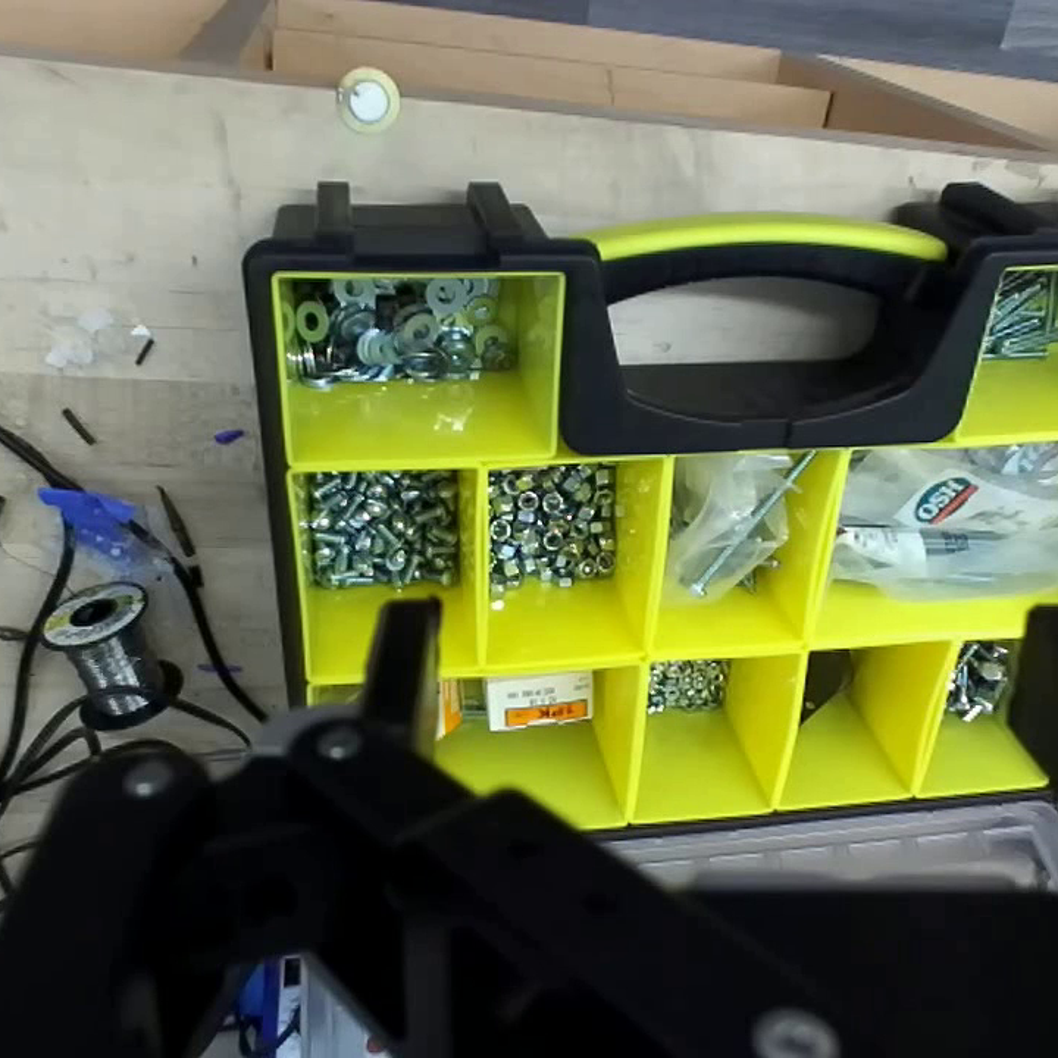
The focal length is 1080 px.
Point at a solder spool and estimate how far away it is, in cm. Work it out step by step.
Pixel: (93, 626)
Edge pixels: (83, 590), (138, 723)
Apparent size = sqrt((138 - 83)^2 + (723 - 590)^2) = 144 px
Actual size ≈ 7.4 cm
Distance from the camera = focal length * actual size / apparent size = 1080 * 7.4 / 144 = 55.5 cm
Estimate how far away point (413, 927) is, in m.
0.095
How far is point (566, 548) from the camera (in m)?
0.557
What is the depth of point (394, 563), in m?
0.554
